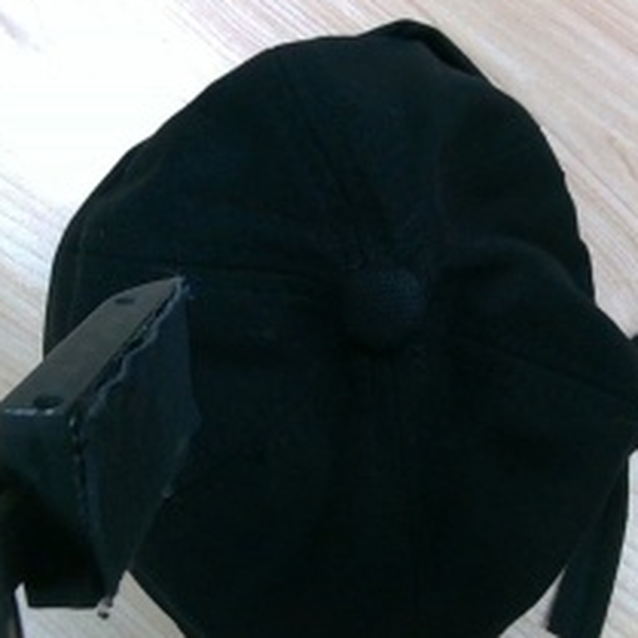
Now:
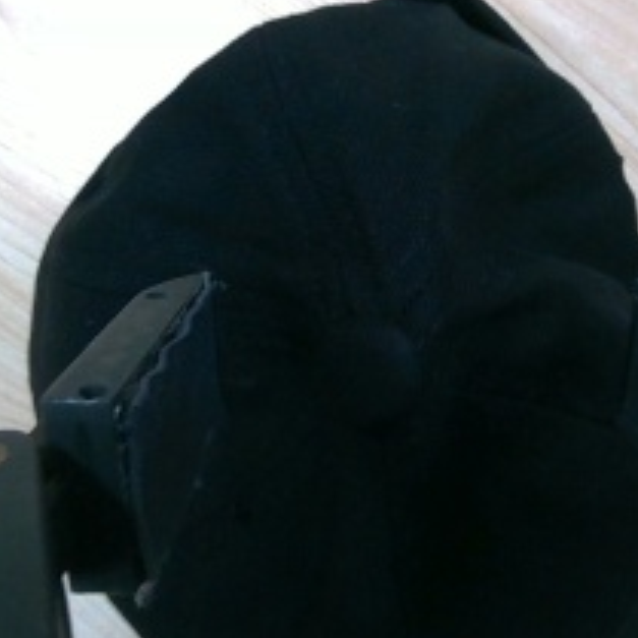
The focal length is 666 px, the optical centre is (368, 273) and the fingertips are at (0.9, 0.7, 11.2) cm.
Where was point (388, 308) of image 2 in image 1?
[398, 257]
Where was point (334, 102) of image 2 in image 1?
[339, 108]
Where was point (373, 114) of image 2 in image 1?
[372, 119]
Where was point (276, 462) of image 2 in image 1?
[288, 404]
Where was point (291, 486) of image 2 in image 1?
[301, 425]
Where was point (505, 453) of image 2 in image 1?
[479, 396]
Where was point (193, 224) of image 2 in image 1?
[227, 201]
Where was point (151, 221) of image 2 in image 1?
[187, 200]
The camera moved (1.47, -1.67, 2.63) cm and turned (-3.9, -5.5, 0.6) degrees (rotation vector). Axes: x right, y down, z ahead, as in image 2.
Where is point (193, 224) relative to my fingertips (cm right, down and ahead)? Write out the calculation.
Same point in image 1: (227, 201)
Lens distortion: small
With the camera's turn undone = (227, 201) rotated by (3.9, 5.5, -0.6) degrees = (291, 157)
Disparity in x = 291 - 193 = 98 px
Pixels from centre = 291 - 368 = -77 px
Depth = (focal length * move right - pixels from centre * move ahead) / disparity = (666 * 1.47 - (-77) * 2.63) / 98 = (979.02 - (-202.51)) / 98 = 1181.53 / 98 = 12.1 cm
Right of the camera = (x - centre x) * depth / focal length = (193 - 368) * 12.1 / 666 = -3.2 cm
Down from the camera = (y - centre y) * depth / focal length = (224 - 273) * 12.1 / 666 = -0.9 cm
Offset = (right, down, depth) - fingertips = (-3.2, -0.9, 12.1) - (0.9, 0.7, 11.2) = (-4.1, -1.6, 0.9) cm
Between the fingers? maybe
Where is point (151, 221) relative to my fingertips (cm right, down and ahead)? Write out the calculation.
Same point in image 1: (187, 200)
Lens distortion: small
With the camera's turn undone = (187, 200) rotated by (3.9, 5.5, -0.6) degrees = (252, 157)
Disparity in x = 252 - 151 = 101 px
Pixels from centre = 252 - 368 = -116 px
Depth = (focal length * move right - pixels from centre * move ahead) / disparity = (666 * 1.47 - (-116) * 2.63) / 101 = (979.02 - (-305.08)) / 101 = 1284.1 / 101 = 12.7 cm
Right of the camera = (x - centre x) * depth / focal length = (151 - 368) * 12.7 / 666 = -4.1 cm
Down from the camera = (y - centre y) * depth / focal length = (221 - 273) * 12.7 / 666 = -1.0 cm
Offset = (right, down, depth) - fingertips = (-4.1, -1.0, 12.7) - (0.9, 0.7, 11.2) = (-5.0, -1.7, 1.5) cm
Between the fingers? no
